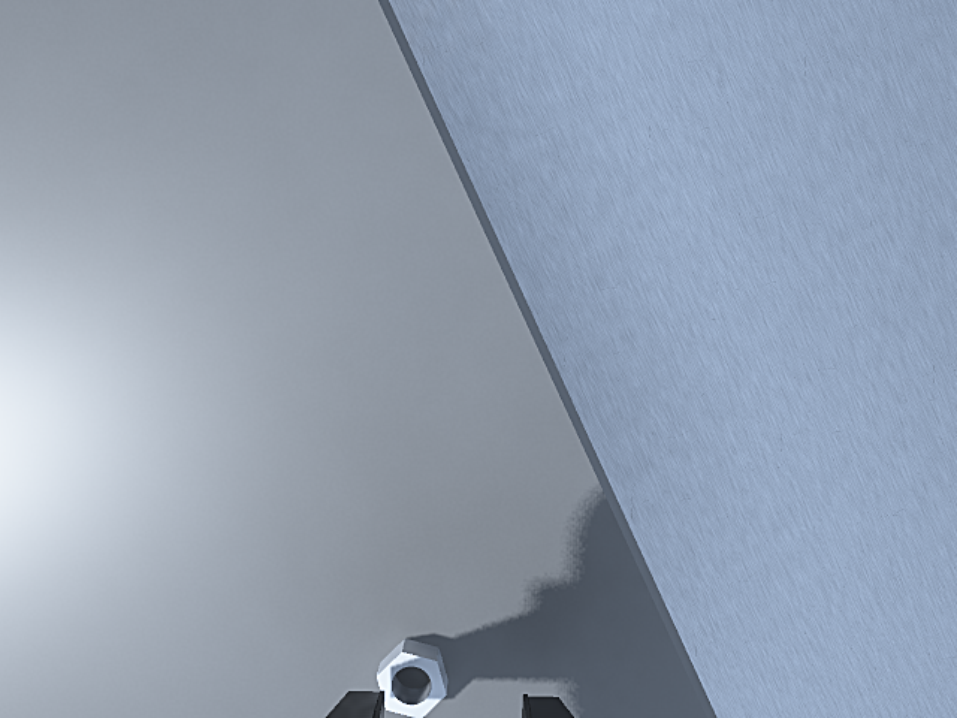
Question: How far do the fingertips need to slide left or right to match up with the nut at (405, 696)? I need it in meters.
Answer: Looks like 0.010 meters left.

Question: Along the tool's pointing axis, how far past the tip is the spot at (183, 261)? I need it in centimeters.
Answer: About 1.5 centimeters, forward only.

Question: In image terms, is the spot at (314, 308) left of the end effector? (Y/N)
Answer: Y

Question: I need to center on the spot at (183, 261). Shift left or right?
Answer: Looks like left.

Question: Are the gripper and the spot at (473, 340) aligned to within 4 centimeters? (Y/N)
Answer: N

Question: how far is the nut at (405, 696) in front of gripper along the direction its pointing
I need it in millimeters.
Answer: Roughly 10 millimeters ahead of the tips.

